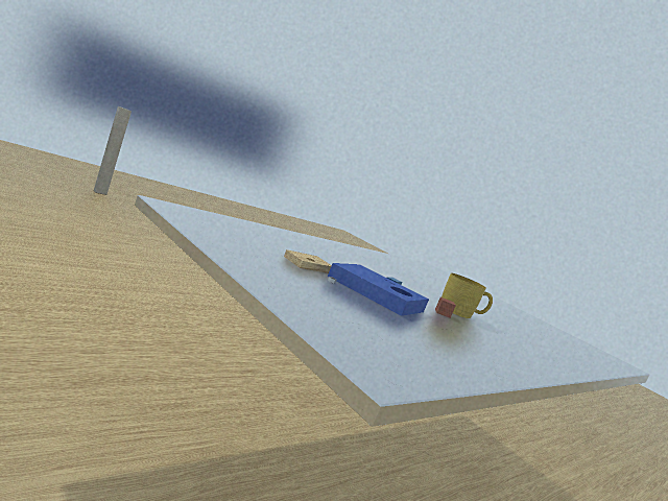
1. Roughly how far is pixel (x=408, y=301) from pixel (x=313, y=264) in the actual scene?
around 23.0 centimetres
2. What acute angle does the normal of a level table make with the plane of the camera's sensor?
around 9°
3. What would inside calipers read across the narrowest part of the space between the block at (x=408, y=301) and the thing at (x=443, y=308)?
around 6.0 centimetres
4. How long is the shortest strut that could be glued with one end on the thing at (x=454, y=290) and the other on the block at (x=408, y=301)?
around 14.0 centimetres
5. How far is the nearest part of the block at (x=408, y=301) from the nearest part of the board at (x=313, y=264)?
around 1.4 centimetres
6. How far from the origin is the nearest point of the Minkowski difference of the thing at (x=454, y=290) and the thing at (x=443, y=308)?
around 3.4 centimetres
